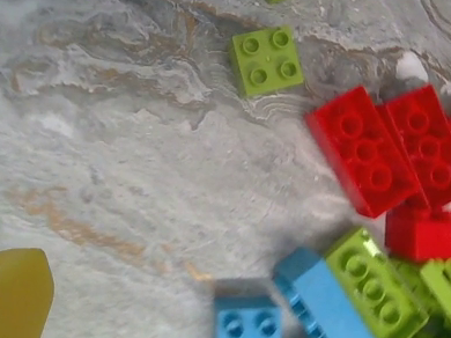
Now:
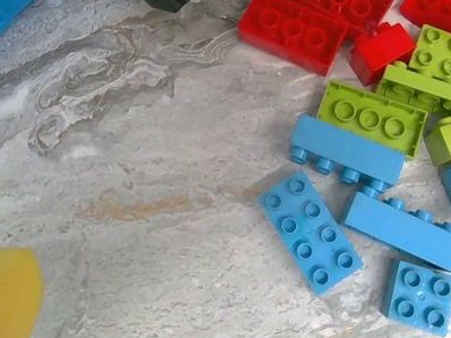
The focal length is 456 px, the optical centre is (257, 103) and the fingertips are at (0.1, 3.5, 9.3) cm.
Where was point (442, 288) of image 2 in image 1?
out of view
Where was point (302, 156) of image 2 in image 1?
[292, 299]
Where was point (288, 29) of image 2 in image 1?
[360, 149]
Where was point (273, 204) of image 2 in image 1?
[232, 329]
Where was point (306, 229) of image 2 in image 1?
out of view
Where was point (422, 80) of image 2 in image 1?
[449, 294]
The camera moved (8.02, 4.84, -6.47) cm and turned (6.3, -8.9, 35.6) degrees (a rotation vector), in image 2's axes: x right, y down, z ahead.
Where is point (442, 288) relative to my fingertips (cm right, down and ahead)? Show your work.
Same point in image 1: out of view, so can't triangulate
Depth by eye ~ 24.5 cm
Right of the camera ~ 10.0 cm
Down from the camera ~ 10.1 cm
From the fingertips = (right, down, depth) - fingertips = (10.0, 10.1, 24.5) - (0.1, 3.5, 9.3) = (9.9, 6.6, 15.2) cm
Between the fingers? no
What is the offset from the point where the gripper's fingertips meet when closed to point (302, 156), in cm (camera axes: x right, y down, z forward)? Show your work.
Same point in image 1: (292, 299)
Lens distortion: small
With the camera's turn undone = (292, 299) rotated by (-6.3, 8.9, -35.6) degrees = (500, 282)
Shift in x = 500 - 302 = 198 px
Pixels from centre = 500 - 257 = 243 px
Depth = (focal length * move right - pixels from centre * move ahead) / shift = (456 * 8.02 - 243 * (-6.47)) / 198 = (3657.12 - (-1572.21)) / 198 = 5229.33 / 198 = 26.4 cm
Right of the camera = (x - centre x) * depth / focal length = (302 - 257) * 26.4 / 456 = 2.6 cm
Down from the camera = (y - centre y) * depth / focal length = (156 - 103) * 26.4 / 456 = 3.1 cm
From the fingertips = (right, down, depth) - fingertips = (2.6, 3.1, 26.4) - (0.1, 3.5, 9.3) = (2.5, -0.4, 17.1) cm
Between the fingers? no
